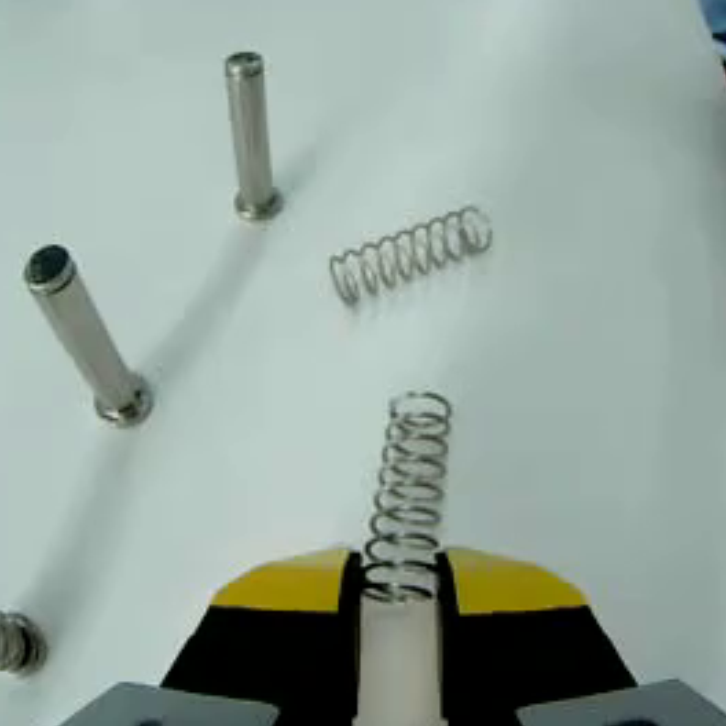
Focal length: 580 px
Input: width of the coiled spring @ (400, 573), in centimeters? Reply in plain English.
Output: Close to 1.7 centimetres.
